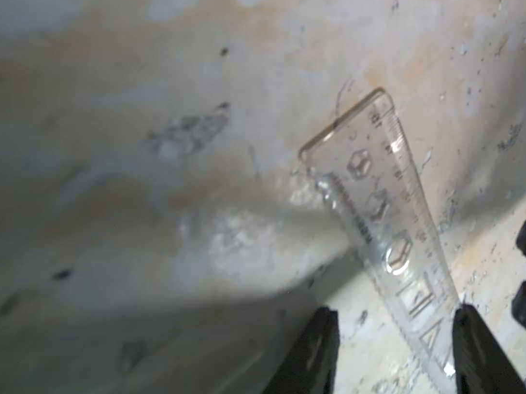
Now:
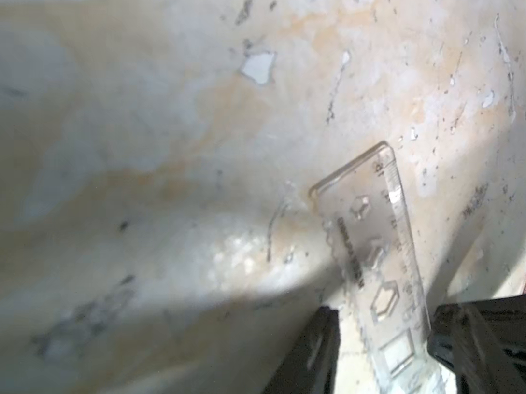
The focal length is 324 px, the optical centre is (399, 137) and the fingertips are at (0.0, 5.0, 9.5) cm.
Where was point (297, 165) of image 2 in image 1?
[365, 45]
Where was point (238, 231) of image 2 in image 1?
[312, 92]
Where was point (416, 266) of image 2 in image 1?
[454, 184]
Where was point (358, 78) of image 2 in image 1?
out of view
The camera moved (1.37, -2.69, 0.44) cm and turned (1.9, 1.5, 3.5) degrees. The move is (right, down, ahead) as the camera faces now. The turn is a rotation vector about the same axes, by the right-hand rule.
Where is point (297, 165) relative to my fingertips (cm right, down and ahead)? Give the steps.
Match in image 1: (365, 45)
Lens distortion: small
With the camera's turn undone = (365, 45) rotated by (-1.9, -1.5, -3.5) degrees = (352, 59)
Disparity in y = 59 − 165 = -106 px
Pixels from centre = 59 − 137 = -78 px
Depth = (focal length × move down − pixels from centre × move ahead) ÷ disparity = (324 × (-2.69) − (-78) × 0.44) ÷ (-106) = (-871.56 − (-34.32)) ÷ (-106) = -837.24 ÷ (-106) = 7.9 cm
Right of the camera = (x − centre x) × depth ÷ focal length = (297 − 399) × 7.9 ÷ 324 = -2.5 cm
Down from the camera = (y − centre y) × depth ÷ focal length = (165 − 137) × 7.9 ÷ 324 = 0.7 cm
Offset = (right, down, depth) − fingertips = (-2.5, 0.7, 7.9) − (0.0, 5.0, 9.5) = (-2.5, -4.3, -1.6) cm
Between the fingers? no
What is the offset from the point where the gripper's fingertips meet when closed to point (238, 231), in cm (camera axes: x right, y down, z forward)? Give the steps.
Match in image 1: (312, 92)
Lens distortion: small, but non-square pixels can throw off triangulation
Estimated depth ≈ 7.5 cm
Right of the camera ≈ -3.7 cm
Down from the camera ≈ 2.0 cm
Offset = (right, down, depth) − fingertips = (-3.7, 2.0, 7.5) − (0.0, 5.0, 9.5) = (-3.7, -3.0, -2.0) cm
Between the fingers? no
